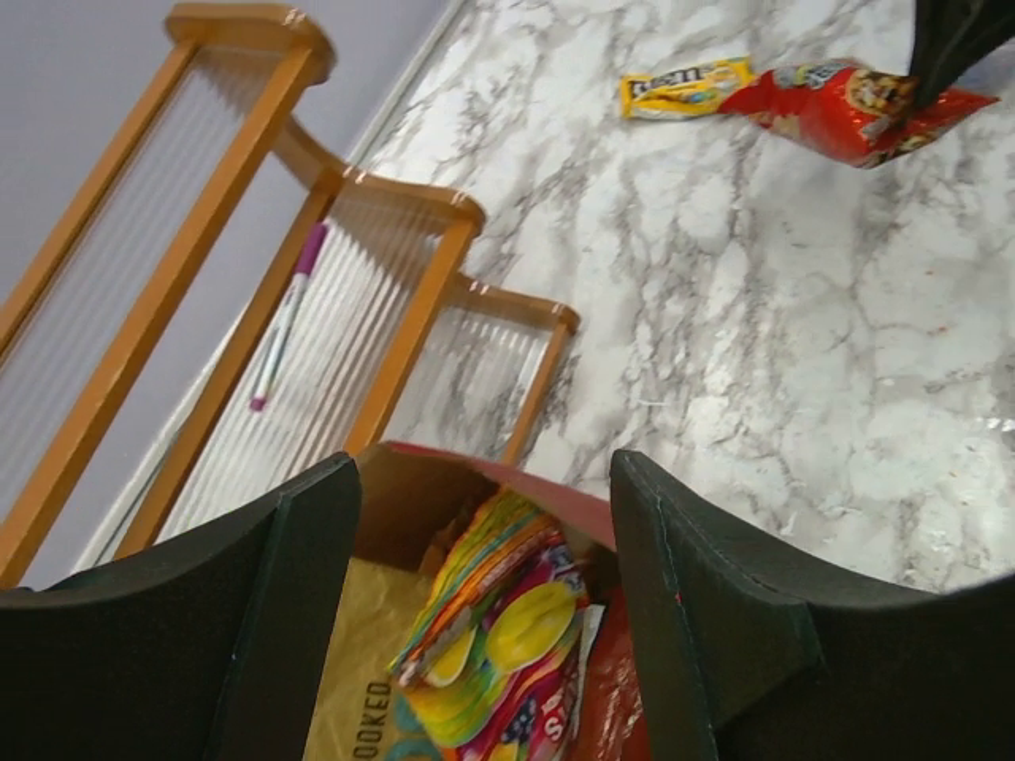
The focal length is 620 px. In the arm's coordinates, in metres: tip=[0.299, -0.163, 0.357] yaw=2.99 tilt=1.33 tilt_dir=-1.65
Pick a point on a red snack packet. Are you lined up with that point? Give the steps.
Red snack packet: at (844, 110)
Going straight down, the gripper lands at: (643, 606)
Error right in the image: about 0.162 m
Error up in the image: about 0.253 m
Image right, in the arm's axes = (cos(yaw), sin(yaw)) = (cos(2.99), sin(2.99)) = (-0.989, 0.151)
Image up, in the arm's axes = (-sin(yaw), cos(yaw)) = (-0.151, -0.989)
Move = error right * image right + error up * image up = 0.162 * (-0.989, 0.151) + 0.253 * (-0.151, -0.989) = (-0.198, -0.226) m
New position = tip + move = (0.299, -0.163) + (-0.198, -0.226) = (0.101, -0.389) m
Distance to move = sqrt((-0.198)^2 + (-0.226)^2) = 0.300 m
Lined up (within 0.02 m)? 0.300 >= 0.02, so no
